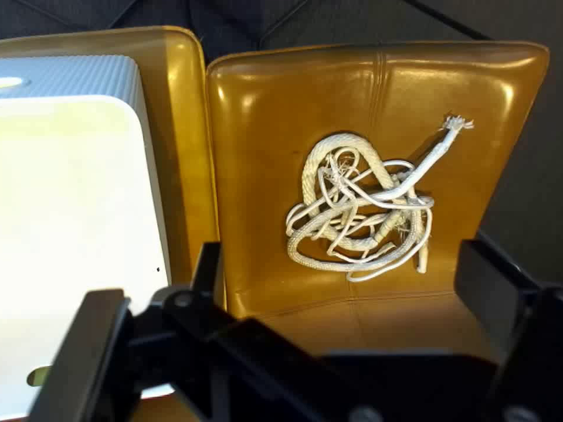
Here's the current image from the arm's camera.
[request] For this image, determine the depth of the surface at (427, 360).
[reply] ~3.7 in
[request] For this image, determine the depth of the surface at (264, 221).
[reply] ~24.2 in
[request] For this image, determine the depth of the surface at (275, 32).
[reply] ~46.6 in
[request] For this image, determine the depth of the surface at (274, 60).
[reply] ~19.9 in
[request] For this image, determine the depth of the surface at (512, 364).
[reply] ~3.3 in
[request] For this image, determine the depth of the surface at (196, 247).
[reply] ~23.7 in
